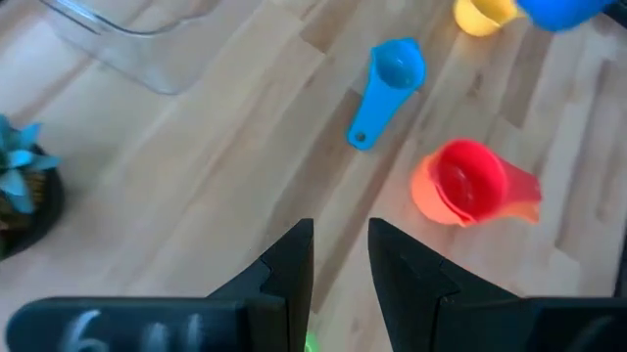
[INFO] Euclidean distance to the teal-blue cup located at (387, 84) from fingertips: 277 millimetres
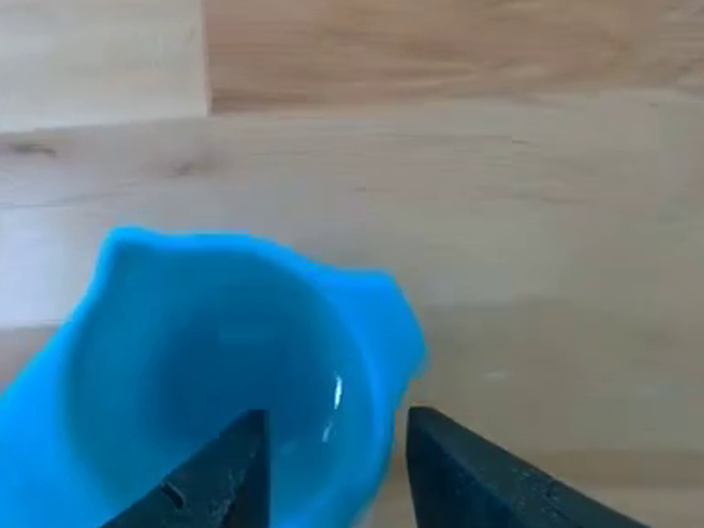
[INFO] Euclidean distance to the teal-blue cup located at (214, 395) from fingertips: 34 millimetres
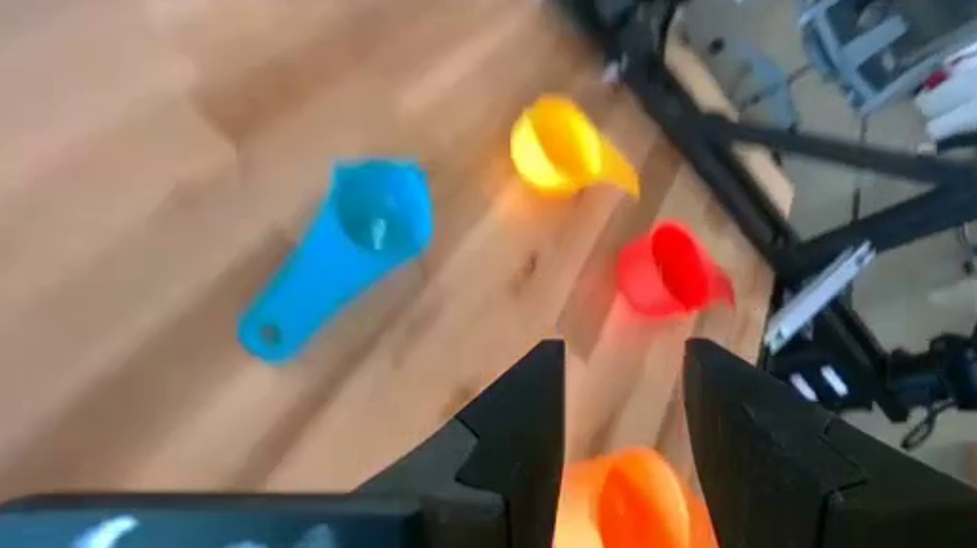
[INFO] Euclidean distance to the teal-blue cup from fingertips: 265 millimetres
